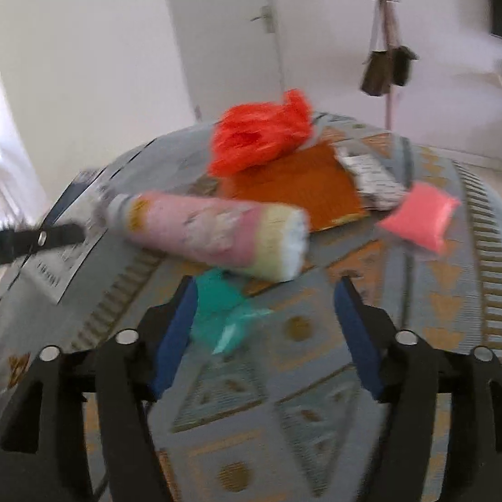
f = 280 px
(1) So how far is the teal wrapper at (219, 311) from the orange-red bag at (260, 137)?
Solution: About 13.6 centimetres apart.
